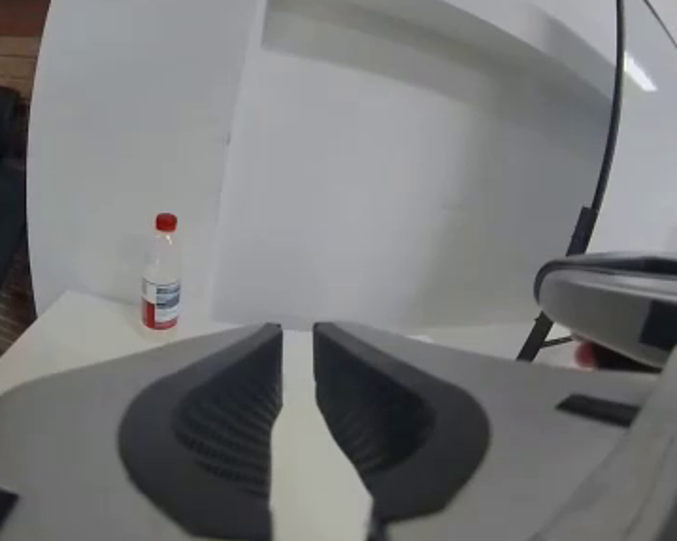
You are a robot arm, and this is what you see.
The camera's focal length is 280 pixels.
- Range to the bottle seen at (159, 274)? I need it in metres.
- 0.372 metres.
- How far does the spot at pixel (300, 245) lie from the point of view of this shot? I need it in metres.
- 0.674 metres.
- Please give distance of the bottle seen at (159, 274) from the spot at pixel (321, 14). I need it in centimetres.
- 60.2 centimetres.
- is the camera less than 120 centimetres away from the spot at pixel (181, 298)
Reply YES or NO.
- YES.
